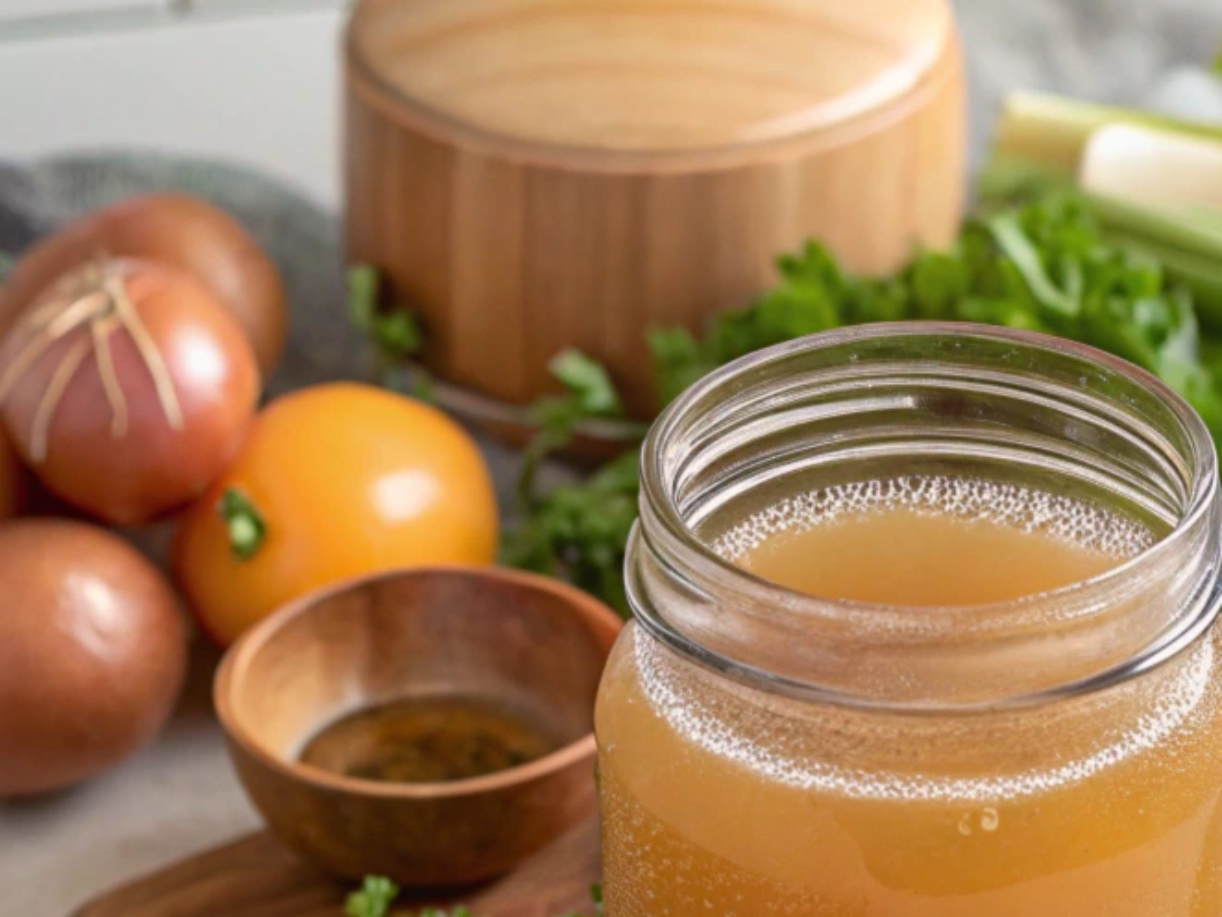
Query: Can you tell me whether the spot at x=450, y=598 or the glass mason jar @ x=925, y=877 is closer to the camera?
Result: The glass mason jar @ x=925, y=877
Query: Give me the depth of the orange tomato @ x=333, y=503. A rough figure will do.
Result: 65 cm
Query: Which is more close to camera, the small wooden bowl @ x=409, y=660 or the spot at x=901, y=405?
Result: The spot at x=901, y=405
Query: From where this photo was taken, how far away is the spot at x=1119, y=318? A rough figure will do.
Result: 66 cm
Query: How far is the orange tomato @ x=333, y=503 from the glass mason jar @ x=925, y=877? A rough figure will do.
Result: 22 cm
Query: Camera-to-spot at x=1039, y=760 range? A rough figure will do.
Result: 47 cm
